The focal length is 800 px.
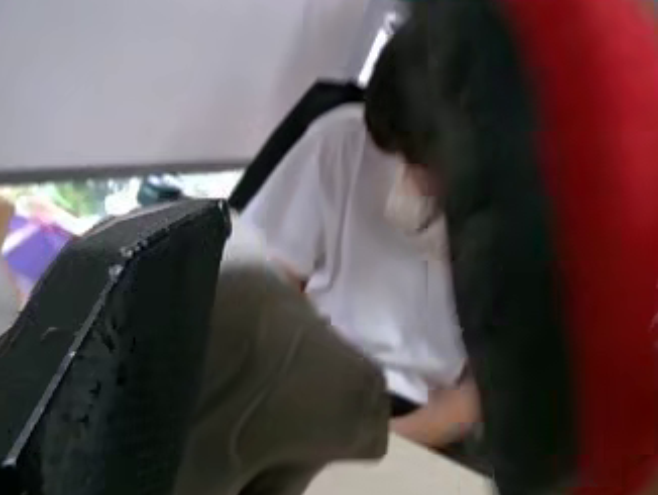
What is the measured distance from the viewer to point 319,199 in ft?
3.626

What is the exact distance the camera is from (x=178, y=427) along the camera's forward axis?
0.306ft

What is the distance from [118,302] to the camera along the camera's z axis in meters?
0.074

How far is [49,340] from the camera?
0.069 metres

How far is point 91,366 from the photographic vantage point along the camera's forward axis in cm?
7.0

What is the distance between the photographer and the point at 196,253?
95 millimetres

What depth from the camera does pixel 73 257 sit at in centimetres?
8.0

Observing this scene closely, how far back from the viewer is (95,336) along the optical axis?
2.78 inches
